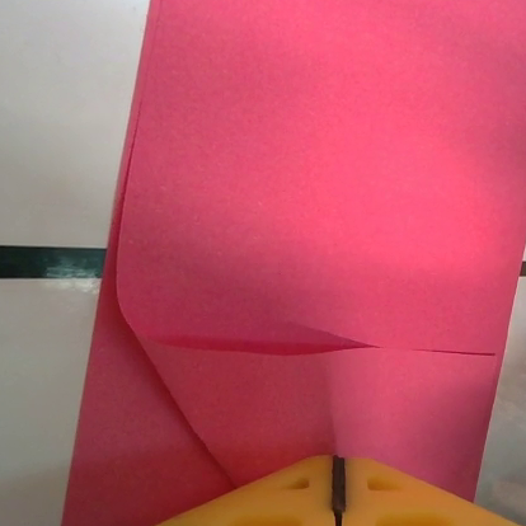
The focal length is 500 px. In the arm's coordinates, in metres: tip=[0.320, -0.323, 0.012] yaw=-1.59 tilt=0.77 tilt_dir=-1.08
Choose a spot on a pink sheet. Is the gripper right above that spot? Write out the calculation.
Pink sheet: at (336, 149)
Where the gripper would land: (326, 474)
Gap right in the picture ≈ 0.002 m
Gap up in the picture ≈ 0.061 m
Picture right, in the arm's axes = (cos(yaw), sin(yaw)) = (cos(-1.59), sin(-1.59)) = (-0.019, -1.000)
Picture up, in the arm's axes = (-sin(yaw), cos(yaw)) = (1.000, -0.019)
Move = gap right * picture right + gap up * picture up = 0.002 * (-0.019, -1.000) + 0.061 * (1.000, -0.019) = (0.061, -0.003) m
Goal = tip + move = (0.320, -0.323) + (0.061, -0.003) = (0.381, -0.326) m
Distance to move = sqrt(0.061^2 + (-0.003)^2) = 0.061 m
Lined up (within 0.02 m)? 0.061 >= 0.02, so no
